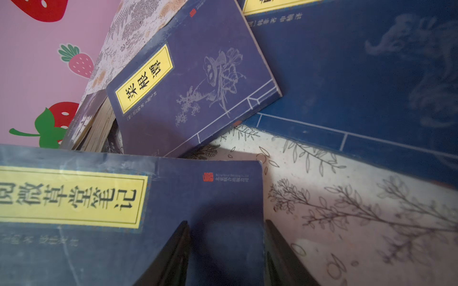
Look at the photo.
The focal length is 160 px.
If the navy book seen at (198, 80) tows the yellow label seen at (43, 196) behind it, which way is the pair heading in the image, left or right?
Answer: right
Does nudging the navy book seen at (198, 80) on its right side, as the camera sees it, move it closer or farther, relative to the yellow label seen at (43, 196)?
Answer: closer
